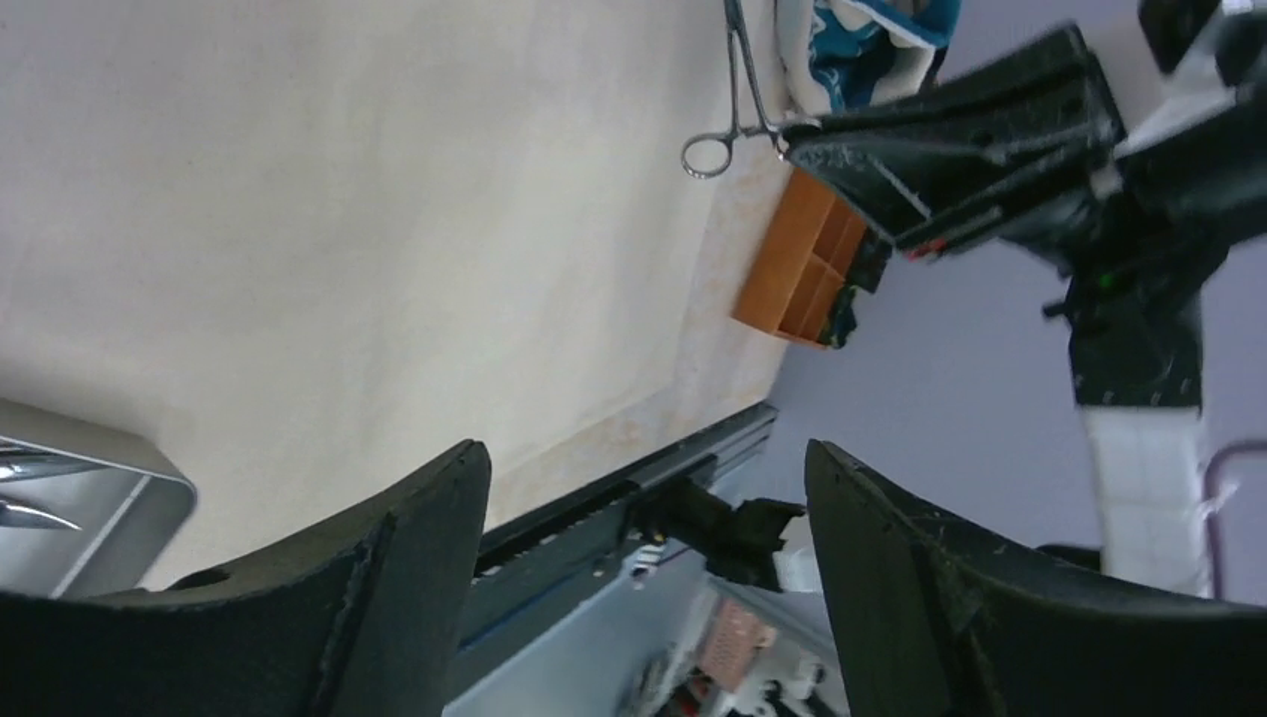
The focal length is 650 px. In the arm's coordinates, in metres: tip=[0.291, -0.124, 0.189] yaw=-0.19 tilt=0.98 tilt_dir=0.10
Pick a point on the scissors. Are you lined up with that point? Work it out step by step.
Scissors: at (719, 138)
Spot straight below the gripper: (257, 253)
Offset right in the picture ≈ 0.336 m
Offset up in the picture ≈ -0.045 m (measured in the arm's xy plane; from this camera angle, the point appears above the landing spot)
Picture right, in the arm's axes = (cos(yaw), sin(yaw)) = (cos(-0.19), sin(-0.19)) = (0.982, -0.189)
Picture up, in the arm's axes = (-sin(yaw), cos(yaw)) = (0.189, 0.982)
Move = offset right × picture right + offset up × picture up = 0.336 × (0.982, -0.189) + (-0.045) × (0.189, 0.982) = (0.321, -0.108) m
Target = tip + move = (0.291, -0.124) + (0.321, -0.108) = (0.612, -0.232) m
Distance to move = √(0.321² + (-0.108)²) = 0.339 m
Lined up (within 0.02 m)? 0.339 ≥ 0.02, so no
